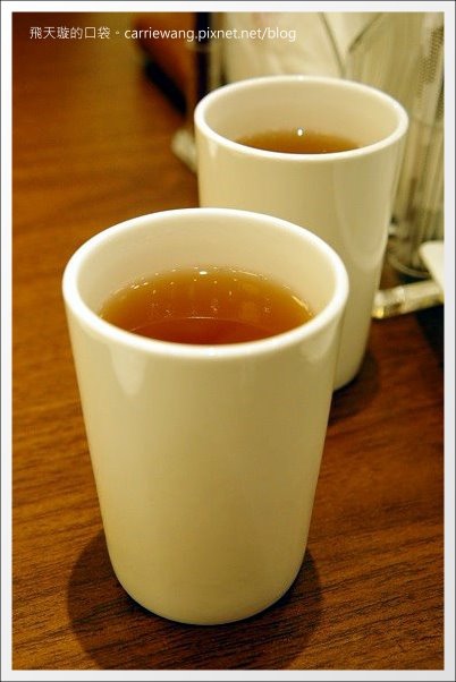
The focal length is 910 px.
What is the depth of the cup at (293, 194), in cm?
35.0
